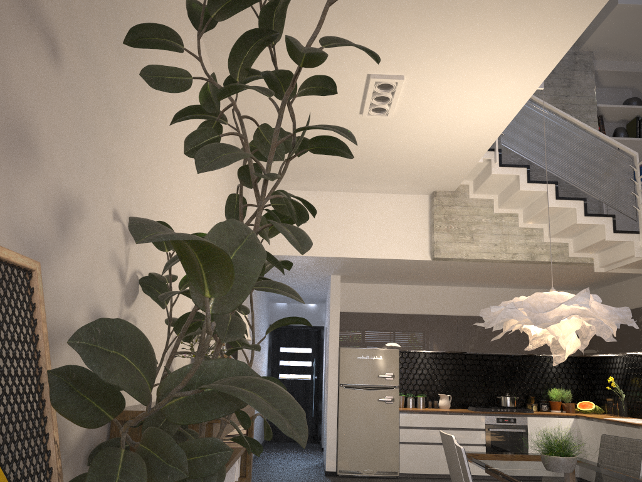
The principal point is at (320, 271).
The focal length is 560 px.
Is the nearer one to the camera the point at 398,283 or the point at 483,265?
the point at 483,265

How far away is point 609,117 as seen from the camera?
24.4 feet

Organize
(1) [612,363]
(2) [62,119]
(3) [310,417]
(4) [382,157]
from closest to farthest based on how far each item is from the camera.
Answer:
(2) [62,119] < (4) [382,157] < (1) [612,363] < (3) [310,417]

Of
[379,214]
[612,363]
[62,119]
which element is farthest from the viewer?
[612,363]

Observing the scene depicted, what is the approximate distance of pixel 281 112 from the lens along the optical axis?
1.37 m

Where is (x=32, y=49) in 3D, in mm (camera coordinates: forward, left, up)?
(1527, 794, 609)

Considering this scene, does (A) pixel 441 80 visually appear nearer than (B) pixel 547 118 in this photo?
Yes

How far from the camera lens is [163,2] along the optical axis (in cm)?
279

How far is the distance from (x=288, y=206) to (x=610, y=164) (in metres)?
5.36

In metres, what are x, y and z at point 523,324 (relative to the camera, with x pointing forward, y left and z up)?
(3.85, -1.41, -0.36)

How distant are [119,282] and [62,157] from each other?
27.1 inches

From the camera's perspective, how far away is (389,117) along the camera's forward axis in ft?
15.6

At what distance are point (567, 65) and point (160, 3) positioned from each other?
5.94m

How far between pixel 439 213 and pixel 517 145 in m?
1.20

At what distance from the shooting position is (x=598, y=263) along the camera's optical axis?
6551 mm

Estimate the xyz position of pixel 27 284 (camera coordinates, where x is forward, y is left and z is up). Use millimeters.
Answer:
(1400, 739, -33)

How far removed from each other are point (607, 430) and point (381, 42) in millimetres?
5652

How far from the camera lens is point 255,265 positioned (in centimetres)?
107

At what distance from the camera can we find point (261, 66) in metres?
4.10

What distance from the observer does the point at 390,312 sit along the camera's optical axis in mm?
8481

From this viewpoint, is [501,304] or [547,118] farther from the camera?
[547,118]

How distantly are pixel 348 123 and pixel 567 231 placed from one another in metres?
3.01

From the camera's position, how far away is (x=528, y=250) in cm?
658
